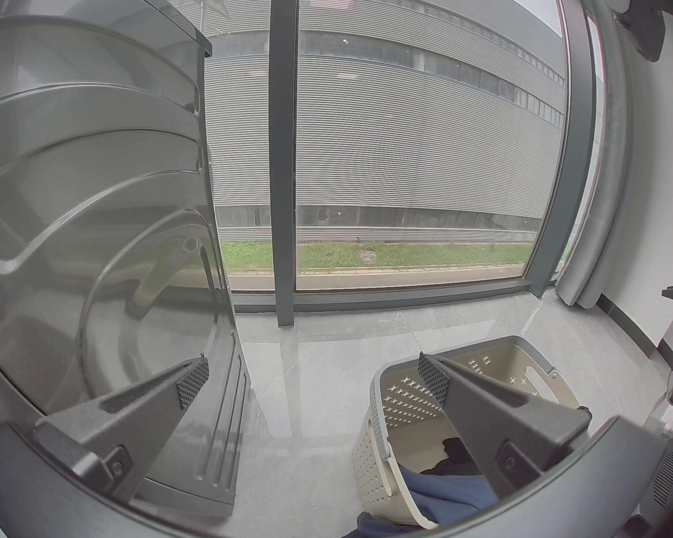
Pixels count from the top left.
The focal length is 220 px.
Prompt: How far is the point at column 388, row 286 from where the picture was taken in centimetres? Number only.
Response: 102.7

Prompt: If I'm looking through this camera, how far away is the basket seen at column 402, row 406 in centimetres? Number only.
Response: 44.0

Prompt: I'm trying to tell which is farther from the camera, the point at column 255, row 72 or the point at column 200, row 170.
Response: point at column 255, row 72

